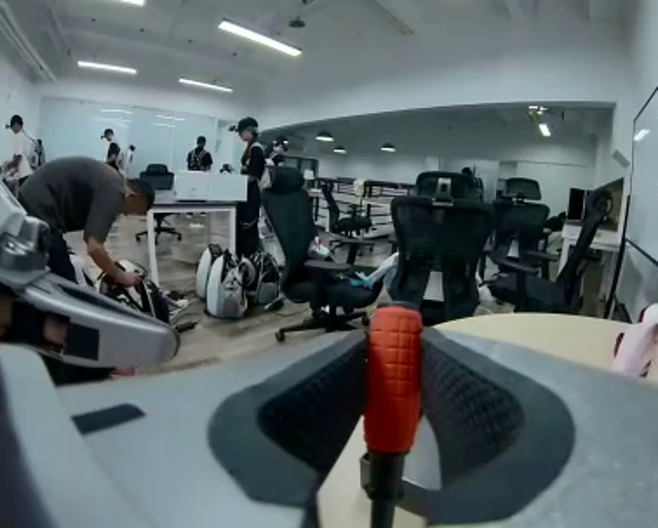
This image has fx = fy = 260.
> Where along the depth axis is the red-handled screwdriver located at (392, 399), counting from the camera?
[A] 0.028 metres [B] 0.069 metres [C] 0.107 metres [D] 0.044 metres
[C]
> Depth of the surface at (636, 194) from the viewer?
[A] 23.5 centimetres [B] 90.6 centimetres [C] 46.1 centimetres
[B]
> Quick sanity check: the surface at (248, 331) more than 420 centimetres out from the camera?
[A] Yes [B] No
[B]
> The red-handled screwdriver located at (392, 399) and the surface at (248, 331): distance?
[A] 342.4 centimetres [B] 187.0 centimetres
[B]
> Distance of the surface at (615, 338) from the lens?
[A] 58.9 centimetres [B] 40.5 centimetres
[B]
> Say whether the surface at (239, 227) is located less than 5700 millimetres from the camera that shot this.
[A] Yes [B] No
[A]
